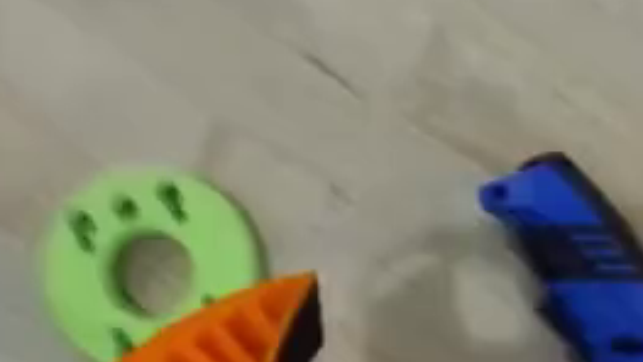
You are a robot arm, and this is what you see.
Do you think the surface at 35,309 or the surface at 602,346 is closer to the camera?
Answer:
The surface at 602,346
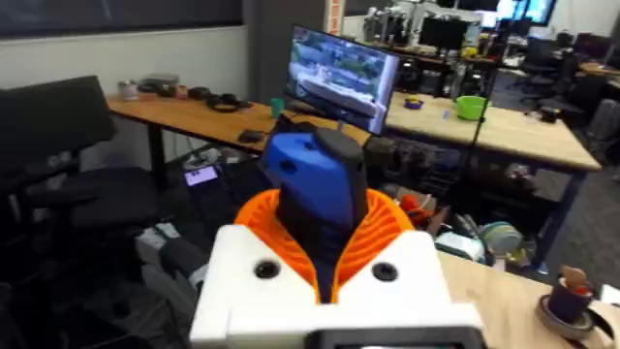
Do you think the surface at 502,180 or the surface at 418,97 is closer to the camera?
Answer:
The surface at 502,180
